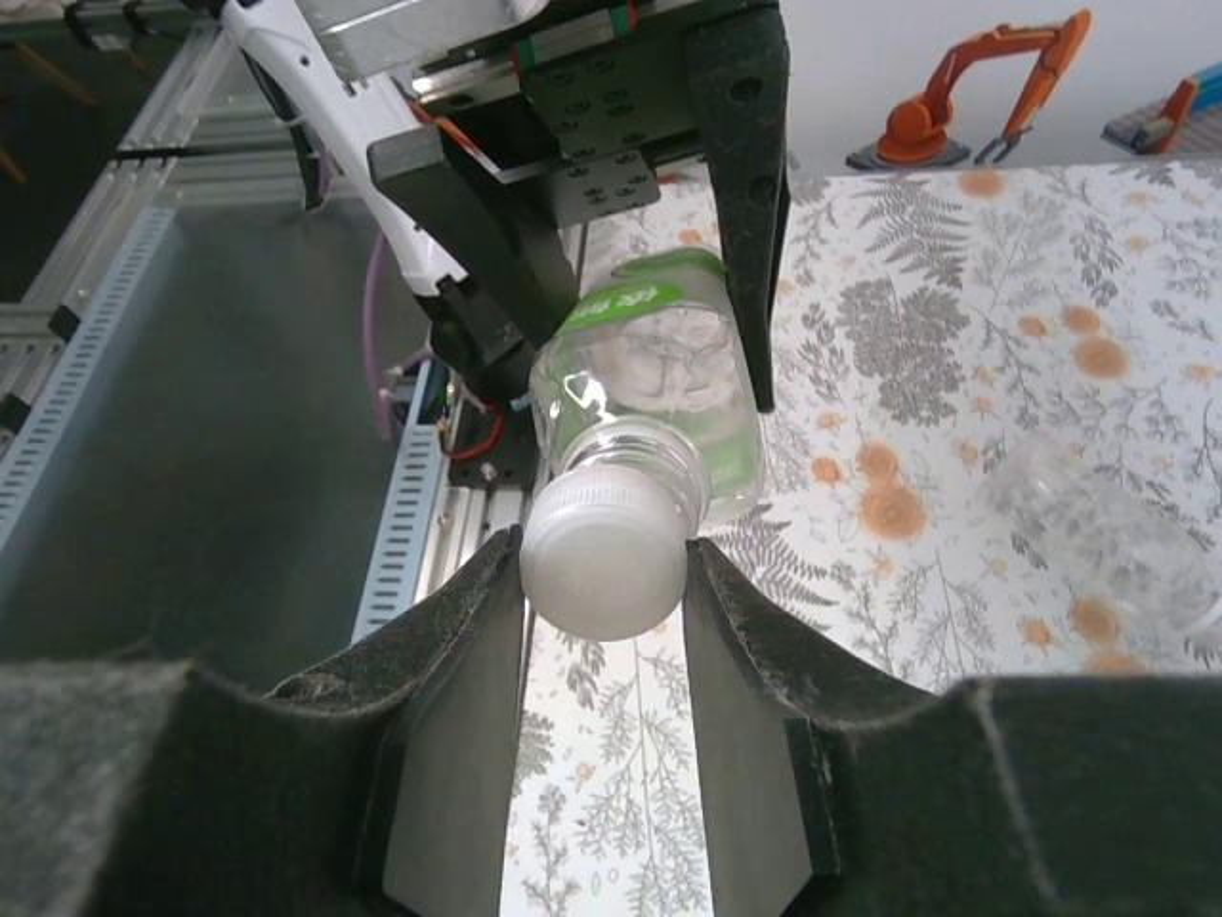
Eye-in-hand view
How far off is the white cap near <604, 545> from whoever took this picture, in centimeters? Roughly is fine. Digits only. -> 14
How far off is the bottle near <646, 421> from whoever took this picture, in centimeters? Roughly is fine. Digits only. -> 17
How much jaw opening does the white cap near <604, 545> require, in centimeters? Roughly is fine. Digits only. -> 3
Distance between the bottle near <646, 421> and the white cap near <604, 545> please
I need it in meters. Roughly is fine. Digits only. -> 0.05
